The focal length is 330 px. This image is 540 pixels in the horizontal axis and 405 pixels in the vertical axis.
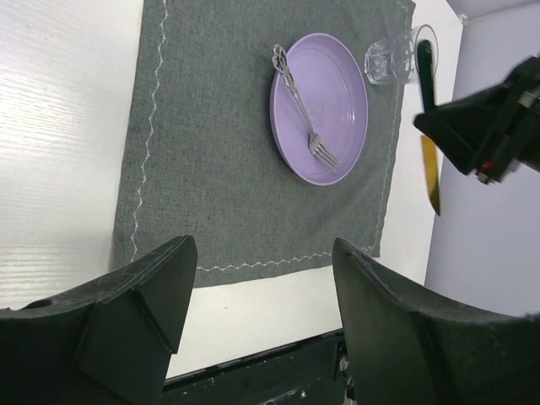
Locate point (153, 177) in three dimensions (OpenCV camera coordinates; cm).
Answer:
(-11.7, -2.8, 32.3)

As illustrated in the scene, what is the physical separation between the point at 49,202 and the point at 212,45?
0.220 meters

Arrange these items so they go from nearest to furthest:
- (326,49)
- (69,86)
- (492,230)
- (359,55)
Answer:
1. (69,86)
2. (326,49)
3. (359,55)
4. (492,230)

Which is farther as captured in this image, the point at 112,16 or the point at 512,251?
the point at 512,251

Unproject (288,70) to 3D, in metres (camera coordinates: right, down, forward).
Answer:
(0.018, -0.158, 0.385)

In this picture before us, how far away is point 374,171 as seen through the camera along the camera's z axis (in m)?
0.593

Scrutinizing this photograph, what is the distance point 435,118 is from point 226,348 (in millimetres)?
350

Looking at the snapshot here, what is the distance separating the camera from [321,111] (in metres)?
0.473

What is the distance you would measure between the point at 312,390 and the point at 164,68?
518mm

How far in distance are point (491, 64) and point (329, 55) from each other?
573 mm

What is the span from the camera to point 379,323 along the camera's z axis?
0.082 meters

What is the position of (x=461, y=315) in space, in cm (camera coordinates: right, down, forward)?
(3.6, 2.1, 6.3)

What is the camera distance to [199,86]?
344 millimetres

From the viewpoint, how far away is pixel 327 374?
0.567 m

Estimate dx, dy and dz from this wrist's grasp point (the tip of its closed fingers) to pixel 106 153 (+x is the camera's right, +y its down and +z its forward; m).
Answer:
(-0.143, -0.063, 0.141)

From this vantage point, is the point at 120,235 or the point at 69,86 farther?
the point at 120,235

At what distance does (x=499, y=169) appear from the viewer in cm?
25.6

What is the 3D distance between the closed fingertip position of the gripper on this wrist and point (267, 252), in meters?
0.292

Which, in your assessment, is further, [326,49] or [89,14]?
[326,49]

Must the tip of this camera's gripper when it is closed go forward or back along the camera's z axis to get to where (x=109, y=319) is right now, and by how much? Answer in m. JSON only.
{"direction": "back", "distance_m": 0.077}

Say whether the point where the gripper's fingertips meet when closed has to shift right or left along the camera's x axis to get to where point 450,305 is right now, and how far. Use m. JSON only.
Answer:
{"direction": "right", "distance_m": 0.045}

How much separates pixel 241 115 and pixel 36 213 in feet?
0.739

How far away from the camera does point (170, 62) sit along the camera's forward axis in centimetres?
32.0

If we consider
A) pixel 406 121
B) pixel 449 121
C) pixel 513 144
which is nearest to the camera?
pixel 513 144

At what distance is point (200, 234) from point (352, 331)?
27.9 cm

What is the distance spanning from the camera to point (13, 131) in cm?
24.5

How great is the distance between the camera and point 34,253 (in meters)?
0.262
